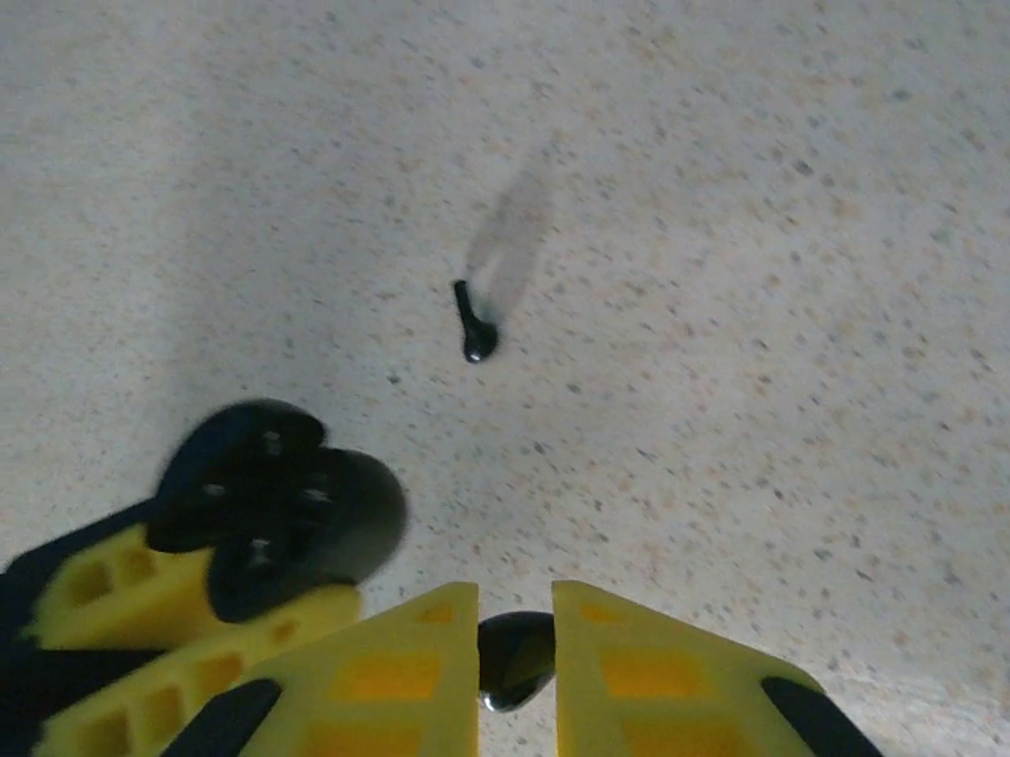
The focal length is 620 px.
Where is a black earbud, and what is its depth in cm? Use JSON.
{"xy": [515, 660], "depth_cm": 9.4}
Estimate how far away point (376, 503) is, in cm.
13.2
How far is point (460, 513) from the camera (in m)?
0.249
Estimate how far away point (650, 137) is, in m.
0.198
